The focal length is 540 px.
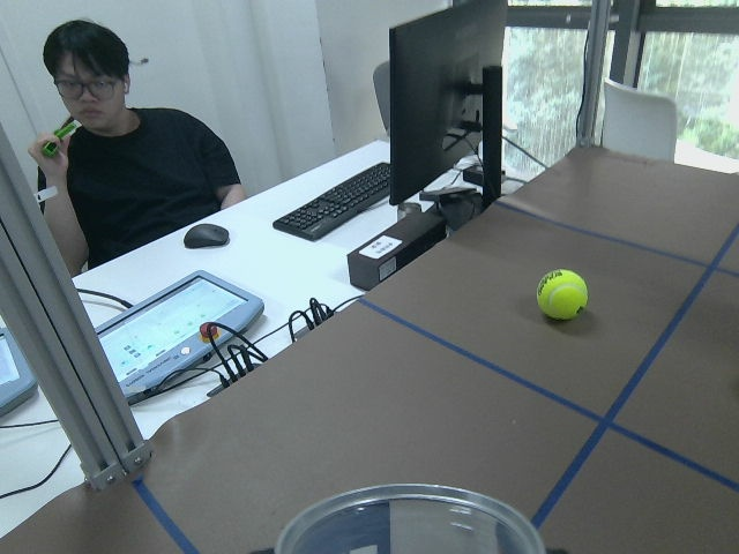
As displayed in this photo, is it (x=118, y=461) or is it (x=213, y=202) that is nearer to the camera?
(x=118, y=461)

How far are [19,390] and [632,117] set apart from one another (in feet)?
6.482

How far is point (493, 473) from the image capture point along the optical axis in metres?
0.564

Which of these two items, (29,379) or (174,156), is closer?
(29,379)

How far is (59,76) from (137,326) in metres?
0.793

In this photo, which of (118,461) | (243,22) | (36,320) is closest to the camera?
(36,320)

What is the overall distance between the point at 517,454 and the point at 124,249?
1.282m

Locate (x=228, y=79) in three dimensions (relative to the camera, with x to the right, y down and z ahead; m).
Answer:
(-0.685, -0.970, 2.596)

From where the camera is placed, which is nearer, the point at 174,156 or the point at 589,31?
the point at 589,31

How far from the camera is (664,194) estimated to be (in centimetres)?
106.6

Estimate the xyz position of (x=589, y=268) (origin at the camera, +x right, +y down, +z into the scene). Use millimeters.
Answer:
(358, -18, 873)

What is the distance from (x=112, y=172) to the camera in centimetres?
148.0

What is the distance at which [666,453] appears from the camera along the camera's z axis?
56.8 cm

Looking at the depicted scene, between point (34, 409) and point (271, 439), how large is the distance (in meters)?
0.478

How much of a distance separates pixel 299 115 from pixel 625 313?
6.677 ft

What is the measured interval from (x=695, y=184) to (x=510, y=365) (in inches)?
27.29

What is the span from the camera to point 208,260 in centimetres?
121.5

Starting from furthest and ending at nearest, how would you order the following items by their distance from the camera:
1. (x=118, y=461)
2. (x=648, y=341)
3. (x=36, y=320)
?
(x=648, y=341)
(x=118, y=461)
(x=36, y=320)

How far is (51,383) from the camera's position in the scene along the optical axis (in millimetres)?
508

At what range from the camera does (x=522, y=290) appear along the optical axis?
837mm

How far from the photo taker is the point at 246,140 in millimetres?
2702

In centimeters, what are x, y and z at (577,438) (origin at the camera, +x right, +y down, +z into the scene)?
(23.0, 17.6, 59.3)

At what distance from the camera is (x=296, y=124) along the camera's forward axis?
8.335ft
